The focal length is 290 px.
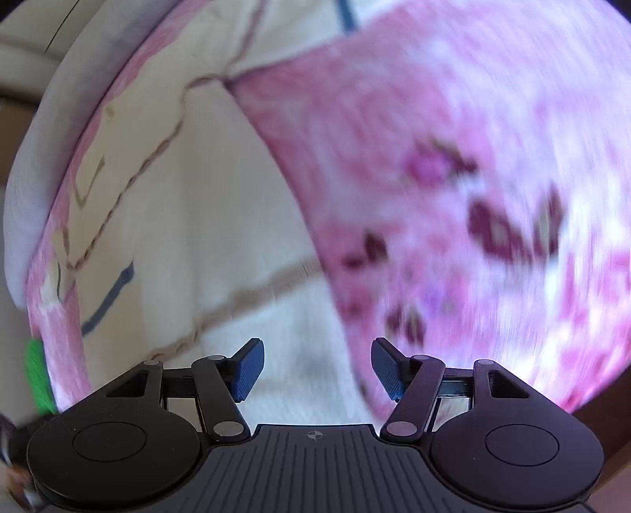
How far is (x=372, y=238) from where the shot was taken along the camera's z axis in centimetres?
16.7

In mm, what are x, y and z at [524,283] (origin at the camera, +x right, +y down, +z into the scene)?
(114, 5, 129)

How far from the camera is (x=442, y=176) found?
0.150m

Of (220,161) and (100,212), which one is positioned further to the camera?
(100,212)

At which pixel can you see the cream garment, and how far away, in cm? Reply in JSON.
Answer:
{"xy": [189, 220], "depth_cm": 22.1}

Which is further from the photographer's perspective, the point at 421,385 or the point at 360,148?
the point at 360,148

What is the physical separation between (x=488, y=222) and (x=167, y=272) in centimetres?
24.0

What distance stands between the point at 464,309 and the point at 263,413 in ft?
0.480

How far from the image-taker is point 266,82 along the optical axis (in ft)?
0.684

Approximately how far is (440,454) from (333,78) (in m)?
0.228

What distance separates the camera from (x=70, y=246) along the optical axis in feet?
1.271

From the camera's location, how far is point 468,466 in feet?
0.136

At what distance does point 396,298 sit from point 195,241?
6.14 inches

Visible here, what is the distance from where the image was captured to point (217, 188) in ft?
0.691

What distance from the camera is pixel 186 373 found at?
84 mm

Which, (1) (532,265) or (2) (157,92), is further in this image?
(2) (157,92)

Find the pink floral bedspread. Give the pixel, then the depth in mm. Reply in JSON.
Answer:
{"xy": [493, 165], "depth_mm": 137}

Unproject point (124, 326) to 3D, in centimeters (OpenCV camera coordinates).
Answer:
(-20.5, 5.5, 26.4)

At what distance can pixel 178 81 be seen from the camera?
0.272 m
